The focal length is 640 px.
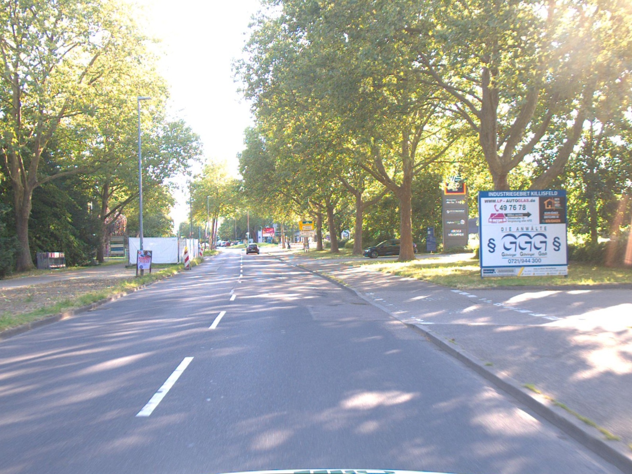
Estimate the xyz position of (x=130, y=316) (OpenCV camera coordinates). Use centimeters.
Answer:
(-442, 180, 1517)

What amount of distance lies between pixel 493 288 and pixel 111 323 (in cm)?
1103

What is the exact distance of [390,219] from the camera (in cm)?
7867

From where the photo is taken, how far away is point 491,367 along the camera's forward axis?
7.94m

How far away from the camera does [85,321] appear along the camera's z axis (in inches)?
560

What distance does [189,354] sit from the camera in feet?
29.2

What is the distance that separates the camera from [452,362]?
8.60 m

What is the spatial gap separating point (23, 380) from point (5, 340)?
449cm

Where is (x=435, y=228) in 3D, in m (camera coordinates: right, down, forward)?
(12.47, -0.87, 66.91)

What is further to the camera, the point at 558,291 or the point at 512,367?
the point at 558,291

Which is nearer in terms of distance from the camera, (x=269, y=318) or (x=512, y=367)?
(x=512, y=367)

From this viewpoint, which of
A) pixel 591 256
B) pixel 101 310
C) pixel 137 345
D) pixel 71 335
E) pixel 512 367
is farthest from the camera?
pixel 591 256

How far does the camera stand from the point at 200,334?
11139mm

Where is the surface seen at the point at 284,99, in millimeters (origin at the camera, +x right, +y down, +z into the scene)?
(-1919, -8103, 39472)

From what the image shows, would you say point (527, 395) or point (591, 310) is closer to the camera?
point (527, 395)

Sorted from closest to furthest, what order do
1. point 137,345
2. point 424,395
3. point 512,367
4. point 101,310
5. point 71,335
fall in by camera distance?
point 424,395 → point 512,367 → point 137,345 → point 71,335 → point 101,310

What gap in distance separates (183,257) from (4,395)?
134 feet

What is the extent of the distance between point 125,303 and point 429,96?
1642 centimetres

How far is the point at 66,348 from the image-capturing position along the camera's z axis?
33.1ft

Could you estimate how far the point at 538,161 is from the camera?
35.4 metres

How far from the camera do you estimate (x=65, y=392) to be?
22.3 ft

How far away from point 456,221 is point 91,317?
1845 inches

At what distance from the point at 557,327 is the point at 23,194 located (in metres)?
35.3
